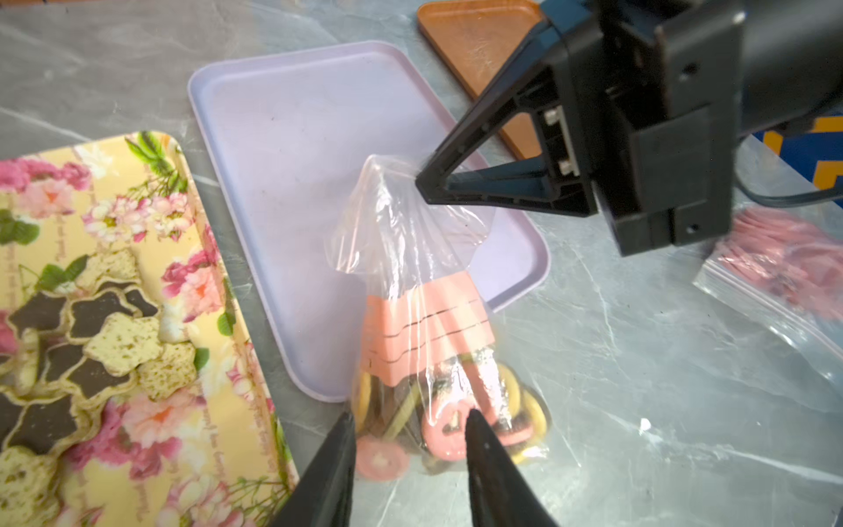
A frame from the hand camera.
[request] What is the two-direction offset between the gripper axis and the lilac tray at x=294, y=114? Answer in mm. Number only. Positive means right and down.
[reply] [-112, -76]
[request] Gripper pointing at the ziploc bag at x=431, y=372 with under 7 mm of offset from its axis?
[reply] no
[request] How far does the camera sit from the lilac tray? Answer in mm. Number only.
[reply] 280
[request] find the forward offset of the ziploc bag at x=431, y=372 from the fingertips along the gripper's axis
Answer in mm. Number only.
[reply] 35
